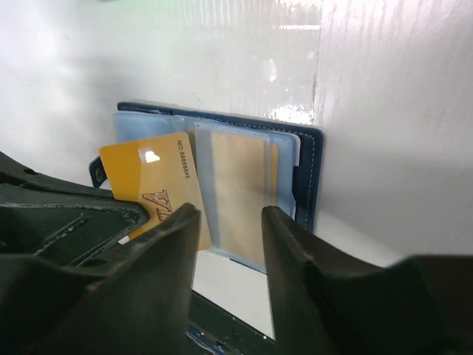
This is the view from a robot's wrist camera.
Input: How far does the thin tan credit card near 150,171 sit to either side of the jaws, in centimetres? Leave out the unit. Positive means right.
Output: -5.0
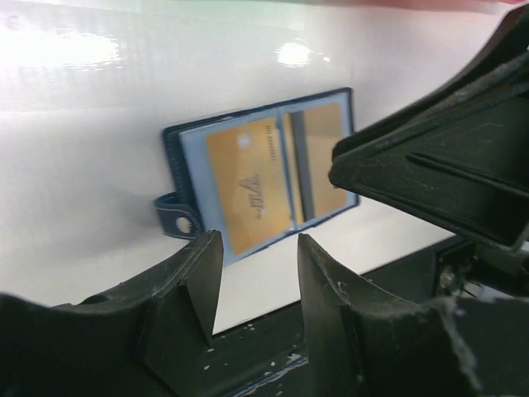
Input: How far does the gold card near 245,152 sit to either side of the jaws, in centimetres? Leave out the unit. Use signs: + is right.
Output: -1.2
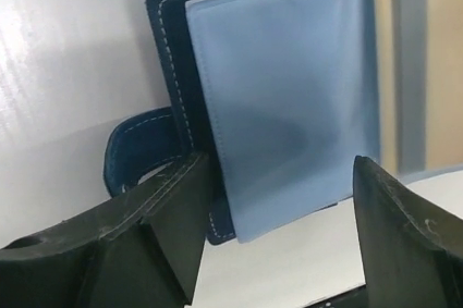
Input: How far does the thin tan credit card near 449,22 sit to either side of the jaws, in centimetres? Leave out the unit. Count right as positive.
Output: +6.4
